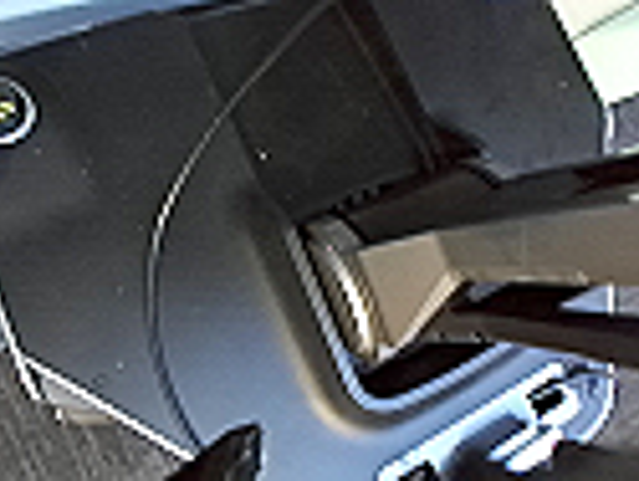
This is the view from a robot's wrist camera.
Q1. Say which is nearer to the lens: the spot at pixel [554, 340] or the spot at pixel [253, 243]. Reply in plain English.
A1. Depth-wise, of the spot at pixel [554, 340] and the spot at pixel [253, 243], the nearer is the spot at pixel [554, 340].

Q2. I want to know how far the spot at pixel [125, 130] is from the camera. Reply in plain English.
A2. The distance from the camera to the spot at pixel [125, 130] is 39.3 cm.

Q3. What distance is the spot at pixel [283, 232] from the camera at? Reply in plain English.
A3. Judging by eye, the spot at pixel [283, 232] is 36.7 cm from the camera.

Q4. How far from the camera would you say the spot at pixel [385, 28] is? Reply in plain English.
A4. The spot at pixel [385, 28] appears at a camera distance of 48.7 cm.

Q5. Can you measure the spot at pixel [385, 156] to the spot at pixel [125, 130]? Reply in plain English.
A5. A straight line from the spot at pixel [385, 156] to the spot at pixel [125, 130] would be 25.3 cm long.

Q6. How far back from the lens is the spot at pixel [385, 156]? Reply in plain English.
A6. The z-distance from the camera to the spot at pixel [385, 156] is 48.4 cm.

